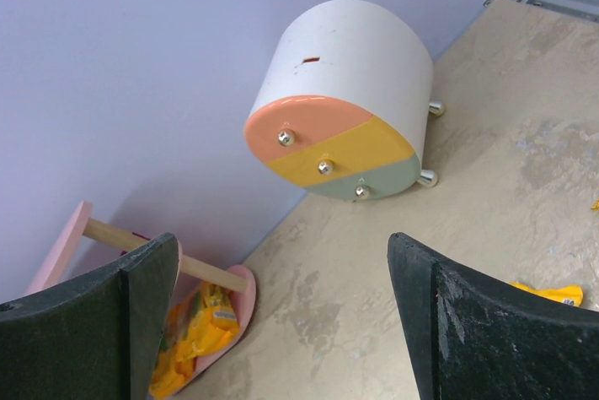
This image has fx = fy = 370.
Q1. Would the yellow pack seen at [213, 327] make it through a 18 cm-wide passage?
A1. yes

Q2. What's the range from the camera to the yellow pack seen at [213, 327] (cm)? Use a full sentence.
A2. From where the picture was taken, the yellow pack seen at [213, 327] is about 65.1 cm away.

